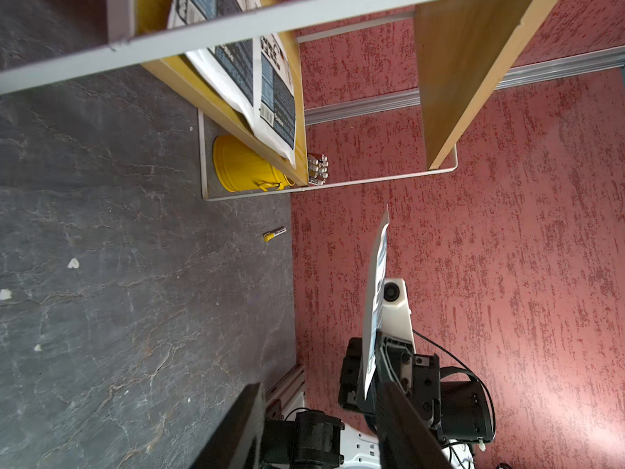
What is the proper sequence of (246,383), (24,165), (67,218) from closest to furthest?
1. (24,165)
2. (67,218)
3. (246,383)

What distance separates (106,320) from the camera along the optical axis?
0.872ft

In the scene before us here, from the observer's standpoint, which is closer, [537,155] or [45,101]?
[45,101]

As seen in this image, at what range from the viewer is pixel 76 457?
23.2 centimetres

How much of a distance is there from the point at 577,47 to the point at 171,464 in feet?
3.808

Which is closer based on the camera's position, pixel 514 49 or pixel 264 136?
pixel 514 49

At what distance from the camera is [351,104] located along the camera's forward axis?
879 mm

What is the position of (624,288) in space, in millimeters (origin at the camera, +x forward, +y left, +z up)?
(664, -771, -125)

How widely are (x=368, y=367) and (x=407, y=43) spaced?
2.355 feet

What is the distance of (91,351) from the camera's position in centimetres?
25.1

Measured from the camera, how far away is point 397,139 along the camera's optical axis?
0.859 meters

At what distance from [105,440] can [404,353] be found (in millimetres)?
288

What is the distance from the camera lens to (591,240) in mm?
695

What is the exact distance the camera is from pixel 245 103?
19.3 centimetres

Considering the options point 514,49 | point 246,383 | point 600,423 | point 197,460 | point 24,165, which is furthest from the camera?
point 600,423

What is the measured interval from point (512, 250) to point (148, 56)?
34.38 inches

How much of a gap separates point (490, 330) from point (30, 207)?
0.891 meters

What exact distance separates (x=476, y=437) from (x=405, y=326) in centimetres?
13.4

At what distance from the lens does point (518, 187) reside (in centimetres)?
75.5

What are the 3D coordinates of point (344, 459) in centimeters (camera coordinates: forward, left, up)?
(45.6, -5.3, -34.7)

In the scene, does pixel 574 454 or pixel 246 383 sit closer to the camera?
pixel 246 383

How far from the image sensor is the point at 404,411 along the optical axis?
0.076 meters

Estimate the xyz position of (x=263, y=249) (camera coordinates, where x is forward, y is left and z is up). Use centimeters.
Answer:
(63.0, 10.8, -3.3)
